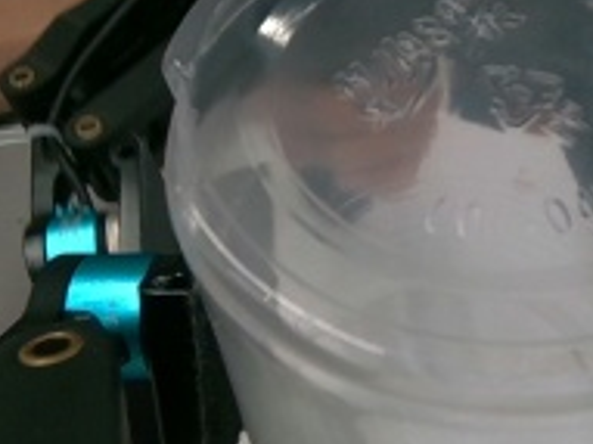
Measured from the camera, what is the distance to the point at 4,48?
0.326 meters

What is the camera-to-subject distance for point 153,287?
0.083m

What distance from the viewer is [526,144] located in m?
0.064

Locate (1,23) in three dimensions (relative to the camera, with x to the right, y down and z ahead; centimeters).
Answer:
(-13.5, -9.2, 32.5)

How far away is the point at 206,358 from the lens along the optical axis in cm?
8.5

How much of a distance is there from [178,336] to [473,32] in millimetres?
49

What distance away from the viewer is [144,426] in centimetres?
8.5

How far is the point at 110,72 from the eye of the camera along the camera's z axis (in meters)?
0.152

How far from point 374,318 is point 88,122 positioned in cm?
9.7

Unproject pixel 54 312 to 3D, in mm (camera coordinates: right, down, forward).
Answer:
(-28, 11, 85)

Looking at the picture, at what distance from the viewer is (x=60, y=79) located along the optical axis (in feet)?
0.487

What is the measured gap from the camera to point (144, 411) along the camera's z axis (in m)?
0.084

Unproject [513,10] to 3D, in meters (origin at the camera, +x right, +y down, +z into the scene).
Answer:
(0.025, -0.024, 0.074)

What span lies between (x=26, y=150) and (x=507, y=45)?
1.492 metres

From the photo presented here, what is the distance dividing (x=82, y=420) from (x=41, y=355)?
13 millimetres

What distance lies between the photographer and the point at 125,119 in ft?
0.454

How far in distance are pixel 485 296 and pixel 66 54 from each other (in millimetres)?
122
